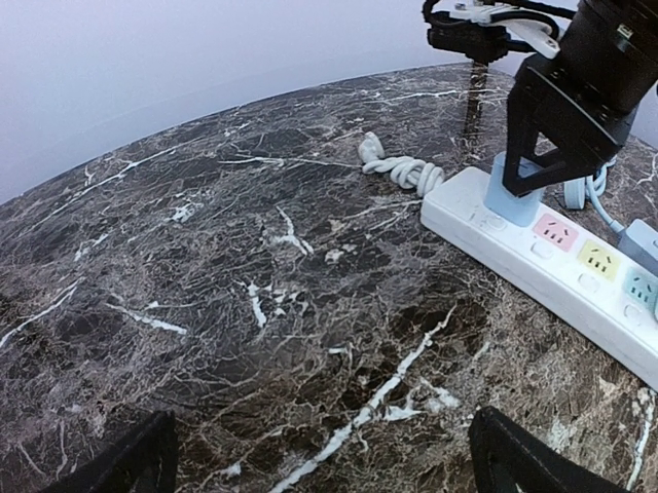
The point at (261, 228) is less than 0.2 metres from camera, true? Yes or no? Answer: No
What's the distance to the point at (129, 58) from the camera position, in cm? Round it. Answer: 42 centimetres
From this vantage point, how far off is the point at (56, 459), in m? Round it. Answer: 0.15 metres
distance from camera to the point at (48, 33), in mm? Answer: 329 millimetres
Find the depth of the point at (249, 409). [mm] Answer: 186 millimetres
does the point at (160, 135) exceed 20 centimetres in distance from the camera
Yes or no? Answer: Yes
